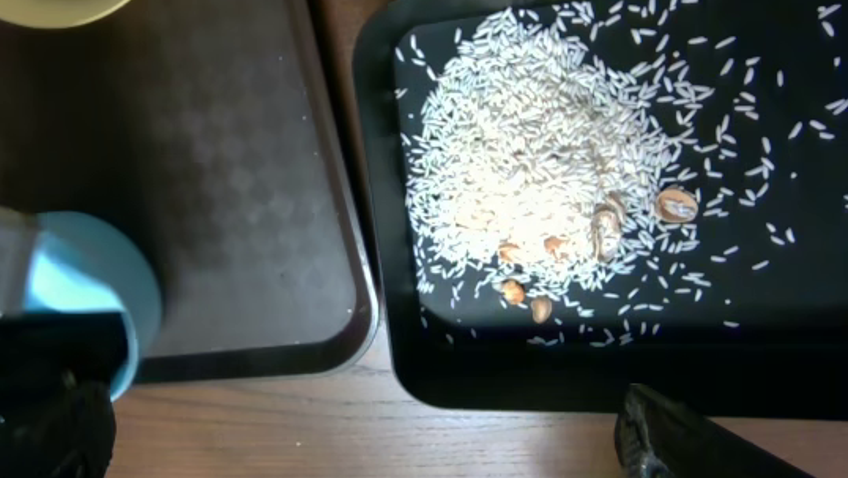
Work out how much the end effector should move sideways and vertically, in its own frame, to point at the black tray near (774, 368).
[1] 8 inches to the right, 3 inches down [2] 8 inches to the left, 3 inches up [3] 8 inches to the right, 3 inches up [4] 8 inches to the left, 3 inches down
1
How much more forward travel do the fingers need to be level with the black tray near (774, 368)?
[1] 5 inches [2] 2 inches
1
